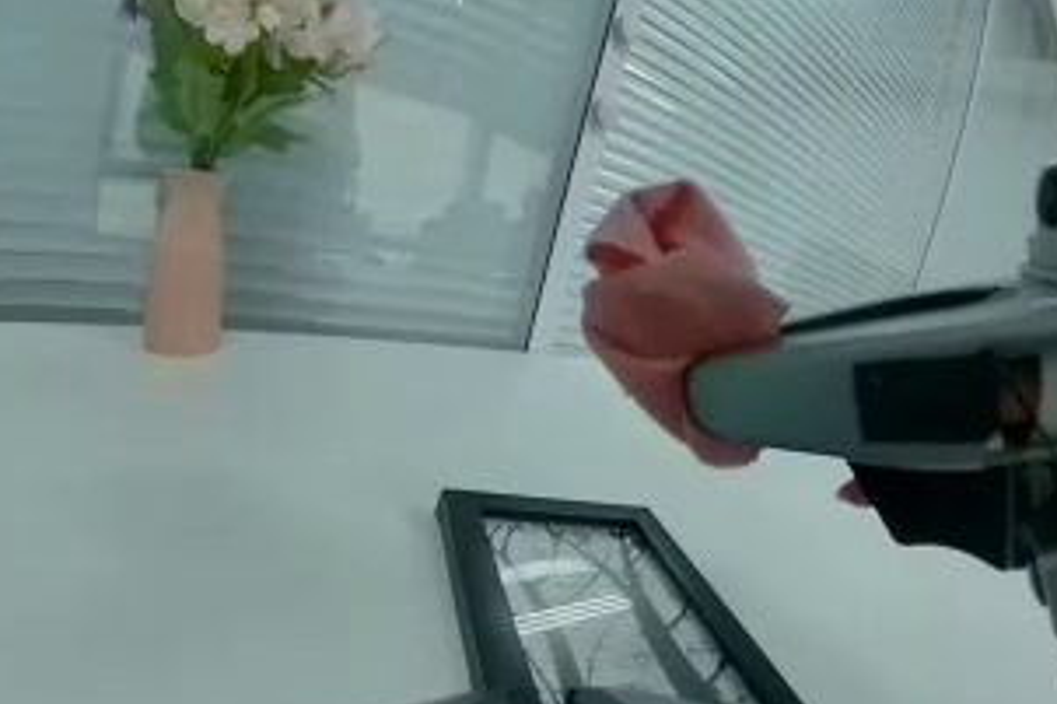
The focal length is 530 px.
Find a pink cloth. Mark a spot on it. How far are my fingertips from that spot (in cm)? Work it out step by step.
Where the fingertips would meet: pixel (561, 657), depth ≈ 11.0 cm
Pink cloth: pixel (677, 295), depth ≈ 13.5 cm
Forward = object depth - fingertip depth = 13.5 - 11.0 = 2.5 cm
Right of the fingertips ≈ 3.2 cm
Down from the fingertips ≈ -8.5 cm
Total distance = sqrt(forward^2 + right^2 + down^2) = sqrt(2.5^2 + 3.2^2 + (-8.5)^2) = 9.4 cm
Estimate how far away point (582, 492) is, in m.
0.302
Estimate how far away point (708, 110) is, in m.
0.582
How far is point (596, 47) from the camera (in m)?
0.484
